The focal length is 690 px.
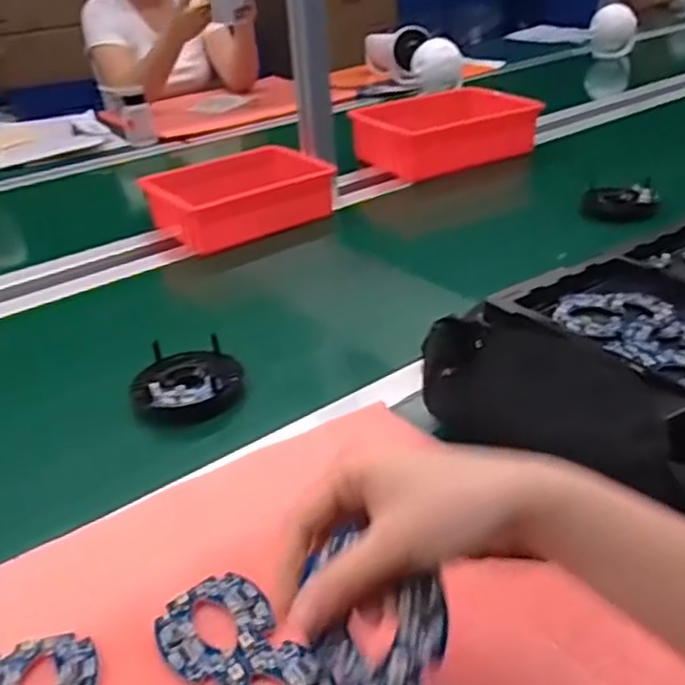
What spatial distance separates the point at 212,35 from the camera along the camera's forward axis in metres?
1.823

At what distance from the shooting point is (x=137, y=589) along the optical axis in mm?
453

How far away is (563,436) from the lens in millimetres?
497

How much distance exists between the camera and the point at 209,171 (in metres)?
1.027

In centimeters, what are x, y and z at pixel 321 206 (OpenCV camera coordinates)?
(-3.1, -20.4, 103.9)

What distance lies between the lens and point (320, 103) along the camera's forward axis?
1.043m

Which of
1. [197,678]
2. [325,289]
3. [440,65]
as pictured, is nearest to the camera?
[197,678]

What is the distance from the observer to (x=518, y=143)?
1225 mm

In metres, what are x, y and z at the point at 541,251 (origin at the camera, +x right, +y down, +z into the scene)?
(0.252, -0.115, 0.874)

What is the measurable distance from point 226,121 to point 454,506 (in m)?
1.519

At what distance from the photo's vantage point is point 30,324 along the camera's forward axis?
94.2 cm

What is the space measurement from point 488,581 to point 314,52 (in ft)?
2.679

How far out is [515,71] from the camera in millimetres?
2359

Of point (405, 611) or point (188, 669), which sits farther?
point (188, 669)

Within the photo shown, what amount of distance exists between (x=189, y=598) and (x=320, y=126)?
31.61 inches

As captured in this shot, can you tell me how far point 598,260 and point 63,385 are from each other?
71.4 cm

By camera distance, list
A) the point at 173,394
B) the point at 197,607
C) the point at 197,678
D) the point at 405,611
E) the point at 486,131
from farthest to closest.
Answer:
the point at 486,131
the point at 173,394
the point at 197,607
the point at 197,678
the point at 405,611

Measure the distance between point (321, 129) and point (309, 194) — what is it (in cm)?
12.3

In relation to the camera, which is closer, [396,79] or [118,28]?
[118,28]

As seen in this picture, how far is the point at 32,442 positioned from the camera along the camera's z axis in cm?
95.0

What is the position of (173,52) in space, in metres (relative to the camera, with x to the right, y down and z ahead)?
(-0.391, -0.668, 1.593)

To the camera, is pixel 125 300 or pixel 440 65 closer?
pixel 125 300

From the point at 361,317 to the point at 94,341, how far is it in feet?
1.255
